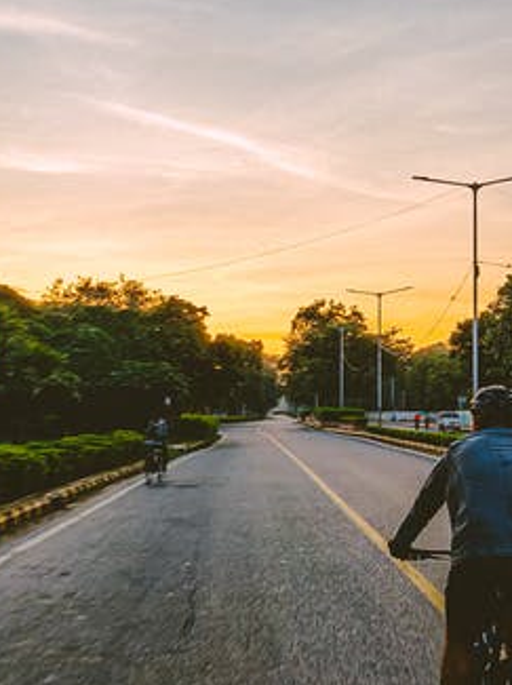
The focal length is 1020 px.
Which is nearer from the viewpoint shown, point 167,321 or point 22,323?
point 22,323

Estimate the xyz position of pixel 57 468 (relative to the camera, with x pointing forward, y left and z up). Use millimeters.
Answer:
(20656, 4050, -2590)

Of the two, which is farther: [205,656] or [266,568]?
[266,568]

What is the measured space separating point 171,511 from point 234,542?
410cm

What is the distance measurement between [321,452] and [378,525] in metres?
25.1

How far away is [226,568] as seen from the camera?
33.8ft

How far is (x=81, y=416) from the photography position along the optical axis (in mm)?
46279

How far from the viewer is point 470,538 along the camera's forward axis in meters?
3.93

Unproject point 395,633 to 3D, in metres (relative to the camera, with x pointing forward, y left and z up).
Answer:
(7.31, -0.99, -2.08)

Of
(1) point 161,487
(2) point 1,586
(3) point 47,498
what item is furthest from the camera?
(1) point 161,487

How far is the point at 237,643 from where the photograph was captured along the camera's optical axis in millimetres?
6942

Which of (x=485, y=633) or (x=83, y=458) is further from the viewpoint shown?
(x=83, y=458)

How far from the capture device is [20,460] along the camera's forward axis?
57.8 ft

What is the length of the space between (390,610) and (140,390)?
134ft

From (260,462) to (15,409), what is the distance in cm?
1246

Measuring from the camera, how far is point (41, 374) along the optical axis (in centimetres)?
3469

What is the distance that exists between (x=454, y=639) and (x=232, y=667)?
99.3 inches

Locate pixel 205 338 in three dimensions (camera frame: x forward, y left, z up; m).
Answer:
(64.76, 3.23, 0.24)

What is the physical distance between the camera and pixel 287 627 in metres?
7.48

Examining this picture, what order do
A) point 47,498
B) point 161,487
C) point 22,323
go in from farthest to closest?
point 22,323 → point 161,487 → point 47,498

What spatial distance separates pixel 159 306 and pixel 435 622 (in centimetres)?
5345

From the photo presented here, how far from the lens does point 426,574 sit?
9.99 m

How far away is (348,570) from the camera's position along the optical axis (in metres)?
10.1
